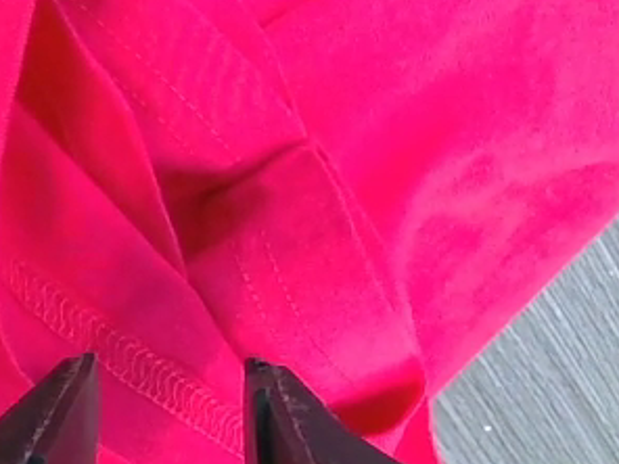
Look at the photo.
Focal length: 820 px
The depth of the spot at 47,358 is 14.5 centimeters.
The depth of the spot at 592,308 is 27.6 centimeters.
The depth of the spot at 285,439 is 11.0 centimeters.
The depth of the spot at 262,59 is 18.2 centimeters.
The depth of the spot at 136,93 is 15.6 centimeters.
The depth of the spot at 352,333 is 17.5 centimeters.
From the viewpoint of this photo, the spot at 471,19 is 21.0 centimeters away.
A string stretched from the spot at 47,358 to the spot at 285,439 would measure 5.7 centimeters.
